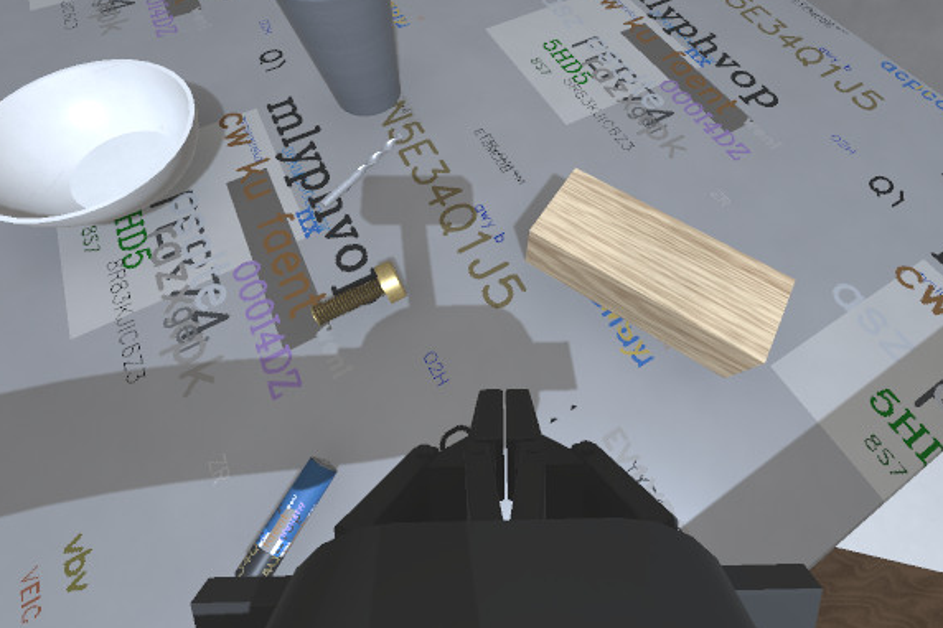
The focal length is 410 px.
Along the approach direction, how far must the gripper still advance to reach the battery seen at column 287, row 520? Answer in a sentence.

The remaining forward travel before the fingers are even with the battery seen at column 287, row 520 is 14 millimetres.

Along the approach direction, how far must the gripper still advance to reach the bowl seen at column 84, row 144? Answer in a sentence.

The remaining forward travel before the fingers are even with the bowl seen at column 84, row 144 is 153 millimetres.

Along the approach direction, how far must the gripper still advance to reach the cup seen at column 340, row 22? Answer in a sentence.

The remaining forward travel before the fingers are even with the cup seen at column 340, row 22 is 118 millimetres.

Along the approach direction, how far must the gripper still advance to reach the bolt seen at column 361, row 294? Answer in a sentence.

The remaining forward travel before the fingers are even with the bolt seen at column 361, row 294 is 79 millimetres.

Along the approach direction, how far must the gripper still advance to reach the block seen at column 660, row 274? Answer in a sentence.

The remaining forward travel before the fingers are even with the block seen at column 660, row 274 is 64 millimetres.

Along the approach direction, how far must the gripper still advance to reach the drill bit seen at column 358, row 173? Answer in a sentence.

The remaining forward travel before the fingers are even with the drill bit seen at column 358, row 173 is 142 millimetres.

